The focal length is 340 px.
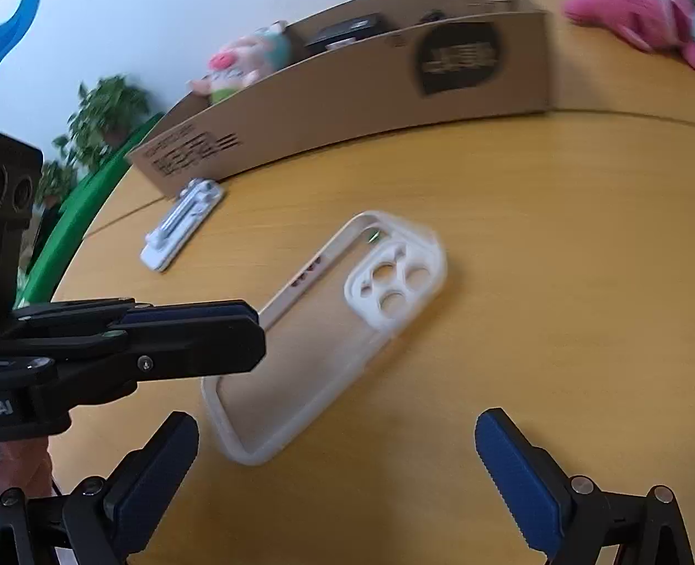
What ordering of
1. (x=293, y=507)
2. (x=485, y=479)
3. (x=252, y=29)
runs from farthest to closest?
(x=252, y=29) → (x=293, y=507) → (x=485, y=479)

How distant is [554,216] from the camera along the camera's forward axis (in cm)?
16.0

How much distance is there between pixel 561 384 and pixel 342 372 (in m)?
0.103

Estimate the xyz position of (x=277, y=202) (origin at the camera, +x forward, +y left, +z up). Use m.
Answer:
(0.275, 0.058, 0.068)

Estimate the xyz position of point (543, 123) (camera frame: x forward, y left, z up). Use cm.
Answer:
(20.2, -14.5, 12.1)

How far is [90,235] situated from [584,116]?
0.824 m

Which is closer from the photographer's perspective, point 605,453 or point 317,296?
point 605,453

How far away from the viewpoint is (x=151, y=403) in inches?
8.35

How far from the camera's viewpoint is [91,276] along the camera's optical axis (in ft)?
1.416

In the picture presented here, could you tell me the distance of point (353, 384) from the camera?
0.518ft

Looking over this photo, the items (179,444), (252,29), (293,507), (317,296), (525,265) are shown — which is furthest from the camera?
(252,29)

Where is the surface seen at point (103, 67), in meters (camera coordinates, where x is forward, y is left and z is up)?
(0.940, 1.004, 0.948)

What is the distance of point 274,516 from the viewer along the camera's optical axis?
5.23 inches

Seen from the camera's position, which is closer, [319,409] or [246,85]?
[319,409]

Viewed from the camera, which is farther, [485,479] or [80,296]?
[80,296]

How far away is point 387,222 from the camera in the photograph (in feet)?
0.679

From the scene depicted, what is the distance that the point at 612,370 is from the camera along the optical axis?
10.8cm

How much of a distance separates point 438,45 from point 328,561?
29.6cm

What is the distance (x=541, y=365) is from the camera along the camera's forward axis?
0.411 ft

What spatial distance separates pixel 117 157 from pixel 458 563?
1.452 metres

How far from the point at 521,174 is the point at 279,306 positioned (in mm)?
173

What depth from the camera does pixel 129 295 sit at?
319 mm

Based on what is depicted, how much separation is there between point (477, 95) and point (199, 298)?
26.2 cm
